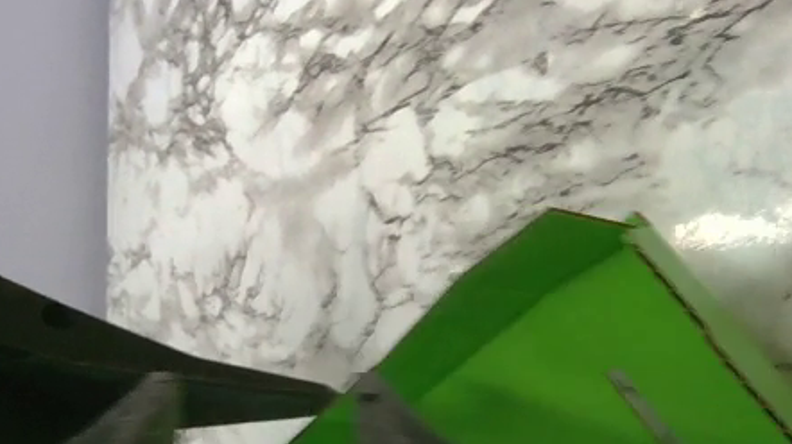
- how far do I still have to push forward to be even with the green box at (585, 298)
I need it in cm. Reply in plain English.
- Depth-wise, along the approach, the green box lies in front of the fingers by 1.8 cm.
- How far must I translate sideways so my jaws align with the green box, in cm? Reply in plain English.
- Compared with the fingertips, the green box sits off to the side by 7.1 cm to the right.
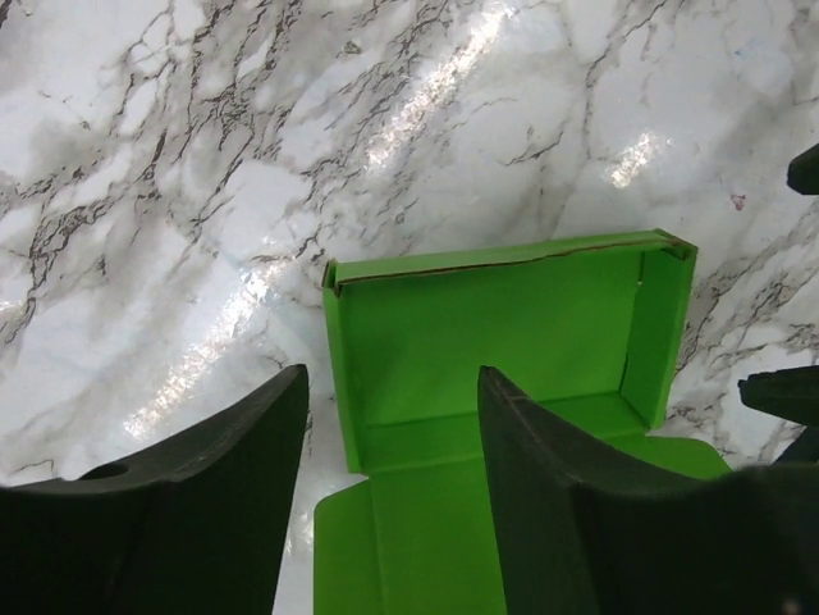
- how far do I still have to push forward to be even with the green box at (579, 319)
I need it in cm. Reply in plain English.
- Depth-wise, along the approach, the green box lies in front of the fingers by 5.5 cm.
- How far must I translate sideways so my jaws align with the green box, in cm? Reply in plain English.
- Compared with the fingertips, the green box sits off to the side by 7.8 cm to the right.
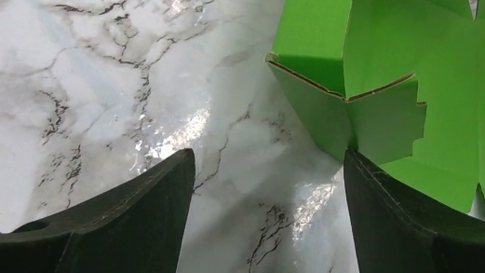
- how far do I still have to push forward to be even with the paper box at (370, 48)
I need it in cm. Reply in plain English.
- Depth-wise, along the approach, the paper box at (370, 48) lies in front of the fingers by 9.1 cm.
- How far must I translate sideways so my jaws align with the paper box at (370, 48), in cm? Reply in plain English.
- Compared with the fingertips, the paper box at (370, 48) sits off to the side by 5.9 cm to the right.
